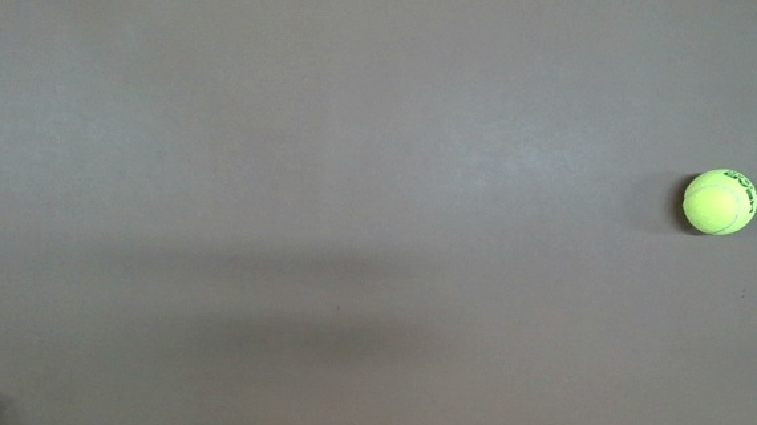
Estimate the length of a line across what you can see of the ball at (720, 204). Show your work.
Physical span ≈ 6.4 cm
Edges: (720, 169), (720, 234)
Span in the image = 234 − 169 = 65 px
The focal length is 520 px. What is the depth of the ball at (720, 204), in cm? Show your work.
Depth = focal length × physical span / span in the image = 520 × 6.4 / 65 = 51.2 cm
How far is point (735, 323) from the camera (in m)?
0.562
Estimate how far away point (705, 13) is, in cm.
52.0
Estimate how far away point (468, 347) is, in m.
0.567
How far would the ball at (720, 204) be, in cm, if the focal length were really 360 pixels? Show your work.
Depth = focal length × physical span / span in the image = 360 × 6.4 / 65 = 35.4 cm
